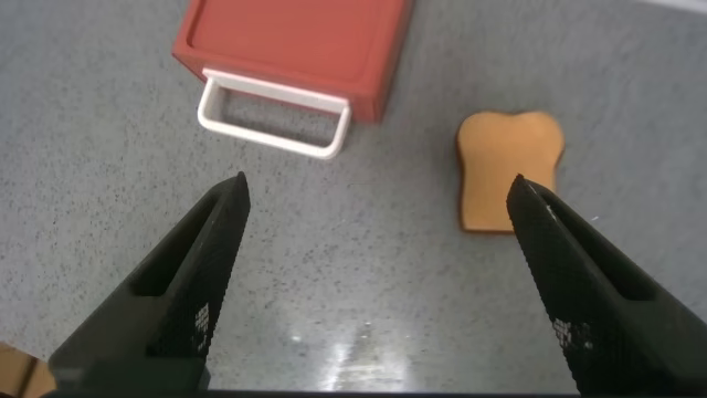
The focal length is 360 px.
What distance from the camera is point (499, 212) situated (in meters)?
0.328

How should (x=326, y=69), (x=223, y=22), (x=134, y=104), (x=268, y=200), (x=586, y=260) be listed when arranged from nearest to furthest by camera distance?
(x=586, y=260) < (x=326, y=69) < (x=223, y=22) < (x=268, y=200) < (x=134, y=104)

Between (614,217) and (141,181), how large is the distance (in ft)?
1.603

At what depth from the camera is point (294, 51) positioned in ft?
1.040

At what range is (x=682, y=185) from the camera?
0.332m

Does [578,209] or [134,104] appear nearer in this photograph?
[578,209]

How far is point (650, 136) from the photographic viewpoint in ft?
1.122

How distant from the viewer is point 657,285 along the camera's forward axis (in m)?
0.078

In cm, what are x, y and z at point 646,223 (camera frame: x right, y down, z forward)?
(27.6, 1.9, 33.1)

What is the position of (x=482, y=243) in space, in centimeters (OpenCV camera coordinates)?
(12.7, 3.9, 34.6)

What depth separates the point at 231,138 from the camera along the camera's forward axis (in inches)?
15.50

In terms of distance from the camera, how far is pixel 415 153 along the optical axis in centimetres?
36.7

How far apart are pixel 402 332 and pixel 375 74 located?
0.779ft

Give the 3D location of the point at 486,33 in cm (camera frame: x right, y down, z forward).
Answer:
(14.3, -17.9, 37.6)

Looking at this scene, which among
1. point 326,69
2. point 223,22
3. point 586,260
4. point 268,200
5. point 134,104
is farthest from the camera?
point 134,104

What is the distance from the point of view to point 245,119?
0.395m

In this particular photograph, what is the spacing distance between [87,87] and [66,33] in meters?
0.083

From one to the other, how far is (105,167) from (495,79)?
0.441 meters

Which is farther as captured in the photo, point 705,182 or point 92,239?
point 92,239

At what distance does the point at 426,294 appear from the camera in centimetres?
34.6

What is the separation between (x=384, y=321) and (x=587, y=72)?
0.320 metres

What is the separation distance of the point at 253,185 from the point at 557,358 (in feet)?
1.110
